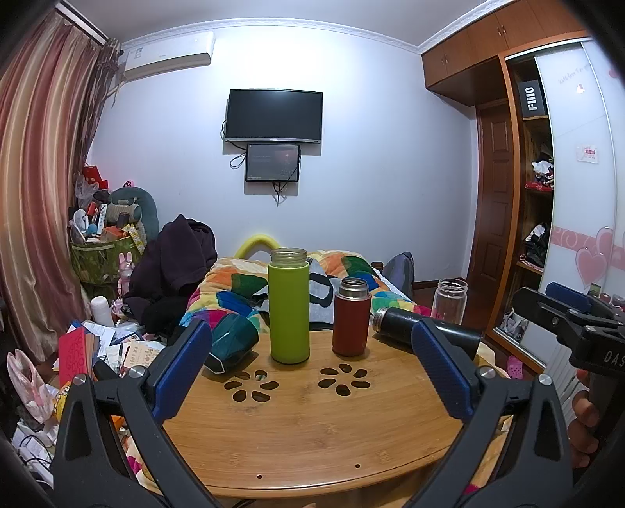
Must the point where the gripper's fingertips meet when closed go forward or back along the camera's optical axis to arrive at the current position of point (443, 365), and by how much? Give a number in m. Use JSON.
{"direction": "back", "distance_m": 0.056}

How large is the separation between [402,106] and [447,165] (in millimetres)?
737

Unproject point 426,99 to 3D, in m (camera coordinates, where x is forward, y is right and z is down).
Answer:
(1.805, 1.111, -1.504)

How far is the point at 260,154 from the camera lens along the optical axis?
64.52 inches

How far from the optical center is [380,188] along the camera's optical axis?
6.363 ft

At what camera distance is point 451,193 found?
2100 millimetres

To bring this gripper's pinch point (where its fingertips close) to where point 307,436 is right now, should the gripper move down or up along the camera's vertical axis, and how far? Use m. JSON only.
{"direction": "down", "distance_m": 0.170}

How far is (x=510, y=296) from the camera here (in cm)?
123.1

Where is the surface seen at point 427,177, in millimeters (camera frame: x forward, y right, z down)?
(2003, 1084, -708)

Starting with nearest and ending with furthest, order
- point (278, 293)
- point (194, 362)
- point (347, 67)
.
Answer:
point (194, 362), point (278, 293), point (347, 67)

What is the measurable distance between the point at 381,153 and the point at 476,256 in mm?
1498

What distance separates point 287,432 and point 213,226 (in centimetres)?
177.1

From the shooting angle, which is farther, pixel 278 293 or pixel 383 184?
pixel 383 184

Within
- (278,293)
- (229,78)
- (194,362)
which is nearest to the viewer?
(194,362)

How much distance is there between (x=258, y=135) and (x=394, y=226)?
1378 millimetres

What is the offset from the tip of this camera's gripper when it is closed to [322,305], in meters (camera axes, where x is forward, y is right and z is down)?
(0.516, 0.026, 0.109)

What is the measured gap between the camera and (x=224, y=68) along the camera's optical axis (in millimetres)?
1434

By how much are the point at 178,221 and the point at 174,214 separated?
892 millimetres

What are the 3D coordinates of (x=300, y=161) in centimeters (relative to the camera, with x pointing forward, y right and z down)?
(176.9, -9.6, -71.0)

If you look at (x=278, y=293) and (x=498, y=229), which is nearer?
(x=278, y=293)

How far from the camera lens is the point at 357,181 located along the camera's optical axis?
6.199 ft

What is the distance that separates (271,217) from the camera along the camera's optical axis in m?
1.838

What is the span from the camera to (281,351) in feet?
1.149

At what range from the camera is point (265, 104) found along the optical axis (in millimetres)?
1539

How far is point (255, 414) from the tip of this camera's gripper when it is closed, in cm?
20.9

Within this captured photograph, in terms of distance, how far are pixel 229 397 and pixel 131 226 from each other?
1.707 m
